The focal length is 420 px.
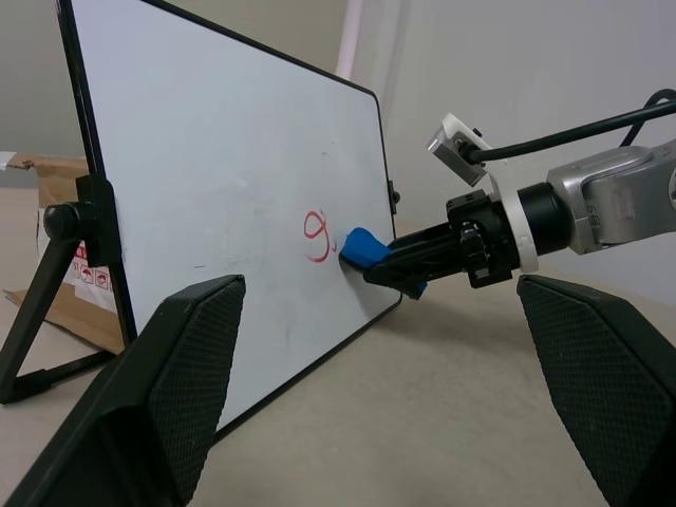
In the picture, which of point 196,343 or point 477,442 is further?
point 477,442

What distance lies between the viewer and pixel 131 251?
16.9 centimetres

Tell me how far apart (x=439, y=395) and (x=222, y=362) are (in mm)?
209

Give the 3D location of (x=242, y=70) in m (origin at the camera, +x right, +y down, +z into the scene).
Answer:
(-0.053, -0.103, 0.230)

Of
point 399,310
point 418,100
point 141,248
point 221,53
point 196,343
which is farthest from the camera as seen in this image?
point 418,100

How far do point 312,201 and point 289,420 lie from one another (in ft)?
0.44

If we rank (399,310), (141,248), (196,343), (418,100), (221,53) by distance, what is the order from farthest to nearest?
(418,100), (399,310), (221,53), (141,248), (196,343)

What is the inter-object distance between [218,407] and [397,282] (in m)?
0.21

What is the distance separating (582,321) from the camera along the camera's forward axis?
77mm

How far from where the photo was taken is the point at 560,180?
0.26 meters

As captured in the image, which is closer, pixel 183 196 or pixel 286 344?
pixel 183 196

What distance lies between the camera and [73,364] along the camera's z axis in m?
0.23

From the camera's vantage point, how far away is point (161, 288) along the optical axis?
0.18 m

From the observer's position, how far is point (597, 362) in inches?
2.86

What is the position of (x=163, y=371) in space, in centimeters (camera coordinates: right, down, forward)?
(-2.6, 1.7, 6.2)

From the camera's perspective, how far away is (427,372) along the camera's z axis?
288mm

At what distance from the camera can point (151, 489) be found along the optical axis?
0.06m

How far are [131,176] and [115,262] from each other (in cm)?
3.6

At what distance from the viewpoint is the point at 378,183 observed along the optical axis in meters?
0.37

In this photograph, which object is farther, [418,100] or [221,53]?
[418,100]

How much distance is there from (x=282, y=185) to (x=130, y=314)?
0.12 metres

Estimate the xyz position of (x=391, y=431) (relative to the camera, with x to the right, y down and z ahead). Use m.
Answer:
(0.029, 0.096, 0.226)

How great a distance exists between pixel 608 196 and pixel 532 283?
189 mm
